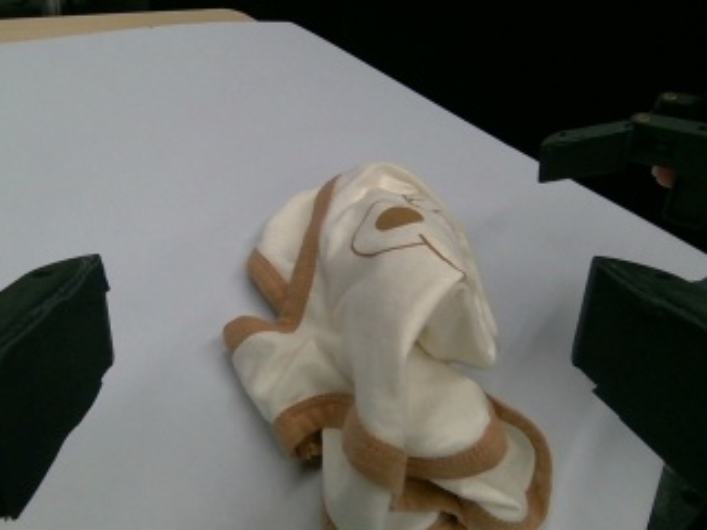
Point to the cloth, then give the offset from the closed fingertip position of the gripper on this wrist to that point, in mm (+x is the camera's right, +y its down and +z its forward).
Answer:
(387, 341), offset (11, 15, 29)

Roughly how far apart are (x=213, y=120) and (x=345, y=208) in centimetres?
18.1

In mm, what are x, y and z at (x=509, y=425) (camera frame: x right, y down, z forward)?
(61, 64, 196)

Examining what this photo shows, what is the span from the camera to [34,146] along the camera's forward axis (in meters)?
0.271

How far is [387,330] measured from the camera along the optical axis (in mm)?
145

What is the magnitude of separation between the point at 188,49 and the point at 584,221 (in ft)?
1.236

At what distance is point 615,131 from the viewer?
22.8 cm

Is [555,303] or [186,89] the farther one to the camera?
[186,89]

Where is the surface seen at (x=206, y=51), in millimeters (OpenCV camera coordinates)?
(-137, -198, 433)

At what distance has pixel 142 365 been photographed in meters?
0.196

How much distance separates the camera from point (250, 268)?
24.1cm

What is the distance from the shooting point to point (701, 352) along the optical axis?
69 millimetres

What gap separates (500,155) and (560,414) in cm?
27.9

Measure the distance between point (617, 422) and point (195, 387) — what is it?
21.5 centimetres

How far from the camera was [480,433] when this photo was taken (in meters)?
0.169

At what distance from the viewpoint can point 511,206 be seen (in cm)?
39.7

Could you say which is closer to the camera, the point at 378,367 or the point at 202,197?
the point at 378,367

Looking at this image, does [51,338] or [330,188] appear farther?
[330,188]
